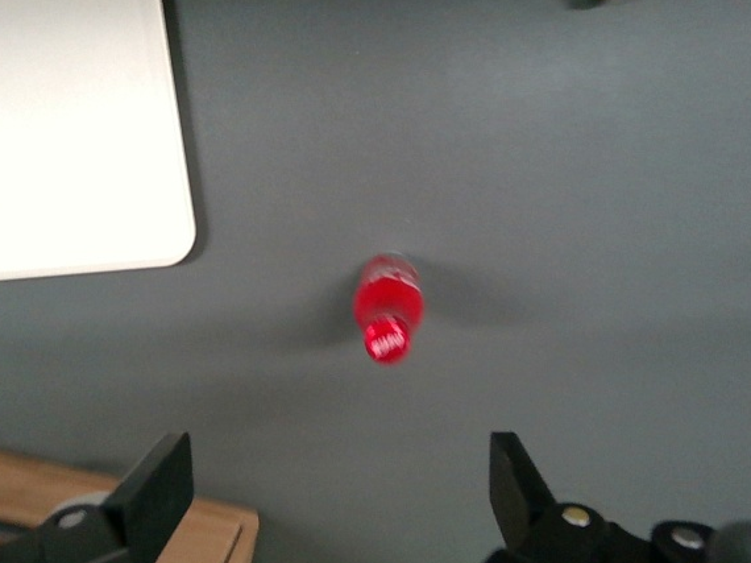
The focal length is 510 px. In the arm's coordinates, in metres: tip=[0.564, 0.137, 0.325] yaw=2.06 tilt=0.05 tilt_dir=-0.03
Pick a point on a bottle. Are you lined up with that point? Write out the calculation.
Bottle: pixel (388, 306)
Going straight down, the gripper lands at: (362, 293)
Gap right in the image ≈ 0.017 m
Gap up in the image ≈ -0.001 m
Image right, in the arm's axes = (cos(yaw), sin(yaw)) = (cos(2.06), sin(2.06)) = (-0.470, 0.883)
Image up, in the arm's axes = (-sin(yaw), cos(yaw)) = (-0.883, -0.470)
Move = gap right × image right + gap up × image up = 0.017 × (-0.470, 0.883) + (-0.001) × (-0.883, -0.470) = (-0.007, 0.015) m
New position = tip + move = (0.564, 0.137) + (-0.007, 0.015) = (0.557, 0.152) m
Length of the move = √((-0.007)² + 0.015²) = 0.017 m
Lined up (within 0.02 m)? 0.017 < 0.02, so yes
